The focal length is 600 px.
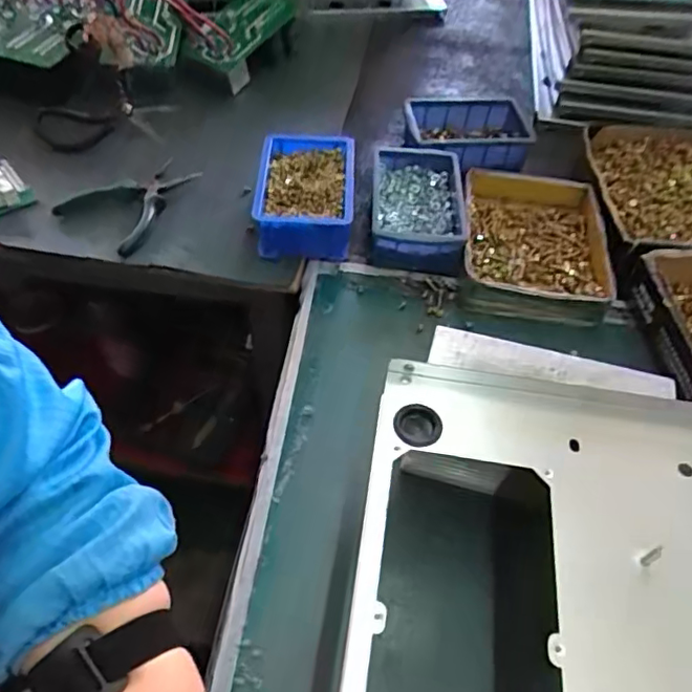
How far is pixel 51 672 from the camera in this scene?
0.280 metres

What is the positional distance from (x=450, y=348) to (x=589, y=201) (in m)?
0.369

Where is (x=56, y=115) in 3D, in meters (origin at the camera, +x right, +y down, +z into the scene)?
(-0.343, -0.272, 0.704)

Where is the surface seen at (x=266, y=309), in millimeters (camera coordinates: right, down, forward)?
(-88, -40, 665)

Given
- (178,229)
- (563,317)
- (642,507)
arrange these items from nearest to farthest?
(642,507) → (563,317) → (178,229)

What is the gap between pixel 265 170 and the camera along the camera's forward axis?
0.615 m

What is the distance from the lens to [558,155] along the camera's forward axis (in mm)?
737

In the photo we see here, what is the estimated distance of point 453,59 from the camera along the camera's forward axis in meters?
0.955

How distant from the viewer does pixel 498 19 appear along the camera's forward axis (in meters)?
1.120

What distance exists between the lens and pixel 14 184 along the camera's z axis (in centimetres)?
64.1

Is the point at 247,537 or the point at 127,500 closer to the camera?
the point at 127,500

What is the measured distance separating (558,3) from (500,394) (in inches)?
26.34

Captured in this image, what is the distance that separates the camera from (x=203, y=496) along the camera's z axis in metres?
0.983

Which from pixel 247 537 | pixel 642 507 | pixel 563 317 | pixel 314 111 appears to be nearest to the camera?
pixel 642 507

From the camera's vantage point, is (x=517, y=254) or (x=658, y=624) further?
(x=517, y=254)

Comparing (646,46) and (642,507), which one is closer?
(642,507)

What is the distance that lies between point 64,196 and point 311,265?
314 millimetres

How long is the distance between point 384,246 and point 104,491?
377 mm

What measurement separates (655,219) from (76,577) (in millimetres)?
639

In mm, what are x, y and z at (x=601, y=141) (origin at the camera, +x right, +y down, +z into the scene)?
(310, -249, 724)

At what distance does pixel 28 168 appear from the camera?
0.698m

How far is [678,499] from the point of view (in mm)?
350

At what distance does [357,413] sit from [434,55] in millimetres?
657
